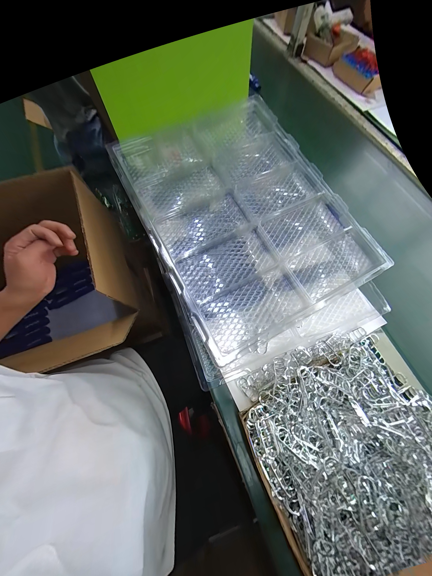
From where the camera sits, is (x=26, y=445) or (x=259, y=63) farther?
(x=259, y=63)

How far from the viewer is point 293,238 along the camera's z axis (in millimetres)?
431

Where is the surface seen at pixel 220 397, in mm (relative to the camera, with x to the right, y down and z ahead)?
(9, 206, 366)

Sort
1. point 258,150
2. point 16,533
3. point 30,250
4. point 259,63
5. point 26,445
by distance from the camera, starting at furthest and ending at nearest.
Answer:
point 259,63 → point 258,150 → point 30,250 → point 26,445 → point 16,533

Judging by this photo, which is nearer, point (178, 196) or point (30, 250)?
point (30, 250)

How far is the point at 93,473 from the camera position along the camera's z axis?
256 millimetres

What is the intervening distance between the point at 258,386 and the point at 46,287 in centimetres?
43.3

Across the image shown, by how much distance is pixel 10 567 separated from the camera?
0.165m

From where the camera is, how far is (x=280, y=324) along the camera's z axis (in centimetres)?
36.5

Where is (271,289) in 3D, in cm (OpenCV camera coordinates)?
(11.1, 0.3, 39.0)

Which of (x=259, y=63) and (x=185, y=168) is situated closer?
(x=185, y=168)

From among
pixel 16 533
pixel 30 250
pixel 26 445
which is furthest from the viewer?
pixel 30 250

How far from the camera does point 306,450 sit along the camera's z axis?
29.0 centimetres

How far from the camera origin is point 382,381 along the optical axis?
339 mm

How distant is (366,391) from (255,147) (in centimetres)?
57.4

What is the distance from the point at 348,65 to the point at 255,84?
0.322 m

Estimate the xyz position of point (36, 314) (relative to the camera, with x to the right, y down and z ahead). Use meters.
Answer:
(-0.631, 0.094, 0.682)

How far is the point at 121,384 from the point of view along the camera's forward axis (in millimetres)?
411

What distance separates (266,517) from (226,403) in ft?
0.547

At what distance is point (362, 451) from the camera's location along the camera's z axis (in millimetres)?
287

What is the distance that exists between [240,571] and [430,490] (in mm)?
608

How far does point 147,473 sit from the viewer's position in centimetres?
31.8

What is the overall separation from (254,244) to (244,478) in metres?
0.426
